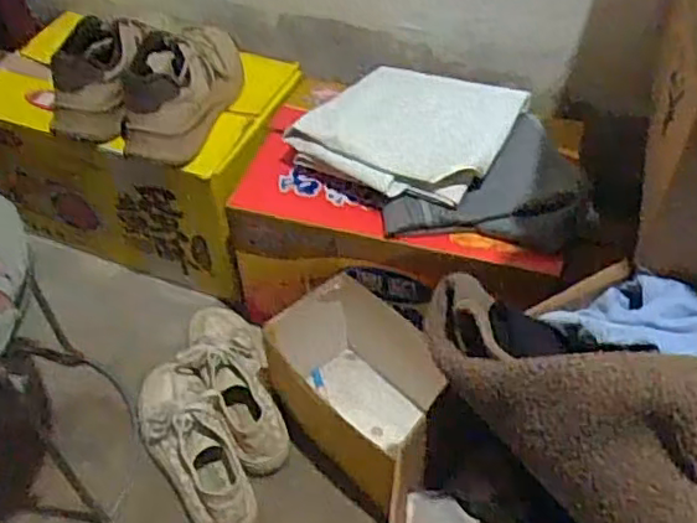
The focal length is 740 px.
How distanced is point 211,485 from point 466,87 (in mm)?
578

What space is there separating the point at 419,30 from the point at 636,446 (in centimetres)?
73.0

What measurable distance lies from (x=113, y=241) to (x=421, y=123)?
0.473 meters

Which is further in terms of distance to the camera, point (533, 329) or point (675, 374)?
point (533, 329)

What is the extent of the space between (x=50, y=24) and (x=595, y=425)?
1.118 metres

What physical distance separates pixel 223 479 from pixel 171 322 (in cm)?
27.1

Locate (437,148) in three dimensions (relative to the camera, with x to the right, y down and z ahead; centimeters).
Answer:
(9.9, -12.6, 82.4)

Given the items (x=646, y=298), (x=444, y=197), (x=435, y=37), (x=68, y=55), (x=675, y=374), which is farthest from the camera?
(x=435, y=37)

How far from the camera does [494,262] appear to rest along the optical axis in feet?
2.596

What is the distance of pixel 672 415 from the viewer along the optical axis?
0.405 meters

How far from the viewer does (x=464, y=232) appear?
80.3 cm

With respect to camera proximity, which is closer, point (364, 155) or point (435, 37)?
point (364, 155)

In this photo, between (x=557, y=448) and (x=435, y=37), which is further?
(x=435, y=37)

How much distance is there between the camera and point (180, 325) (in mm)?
1028

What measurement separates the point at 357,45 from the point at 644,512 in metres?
0.796

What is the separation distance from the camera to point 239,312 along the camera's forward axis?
1.045m

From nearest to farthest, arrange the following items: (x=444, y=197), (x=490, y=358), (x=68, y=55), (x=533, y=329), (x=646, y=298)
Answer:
(x=490, y=358) → (x=533, y=329) → (x=646, y=298) → (x=444, y=197) → (x=68, y=55)

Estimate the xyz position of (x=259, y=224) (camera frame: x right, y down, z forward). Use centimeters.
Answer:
(-10.6, -4.4, 88.3)

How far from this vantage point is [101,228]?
1033mm

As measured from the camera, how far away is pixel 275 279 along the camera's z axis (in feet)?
3.121

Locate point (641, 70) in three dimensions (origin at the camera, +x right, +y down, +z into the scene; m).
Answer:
(0.391, -0.256, 0.989)

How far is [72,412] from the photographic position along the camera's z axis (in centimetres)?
94.6

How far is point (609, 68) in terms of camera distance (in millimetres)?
991
